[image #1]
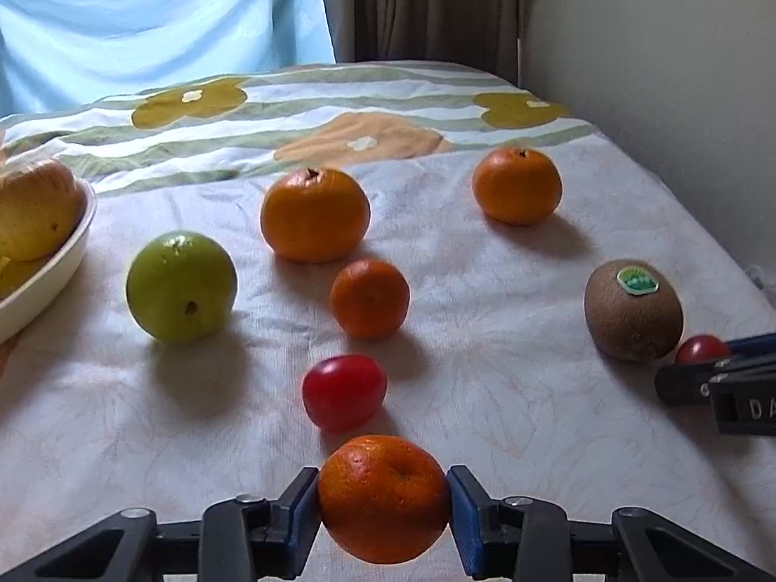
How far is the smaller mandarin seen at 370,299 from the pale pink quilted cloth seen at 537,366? about 82 millimeters
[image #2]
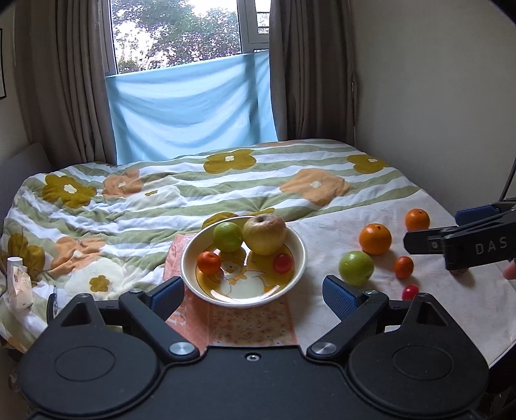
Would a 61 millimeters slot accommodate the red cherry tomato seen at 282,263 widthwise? yes
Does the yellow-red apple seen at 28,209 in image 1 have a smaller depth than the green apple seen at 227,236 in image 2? yes
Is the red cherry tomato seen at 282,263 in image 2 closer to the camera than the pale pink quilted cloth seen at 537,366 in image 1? no
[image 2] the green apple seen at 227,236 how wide about 49 millimeters
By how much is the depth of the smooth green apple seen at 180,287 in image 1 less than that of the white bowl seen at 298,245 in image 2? 166 millimeters
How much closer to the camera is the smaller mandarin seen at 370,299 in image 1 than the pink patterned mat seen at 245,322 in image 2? 79 millimeters
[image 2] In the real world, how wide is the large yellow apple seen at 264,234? about 70 millimeters
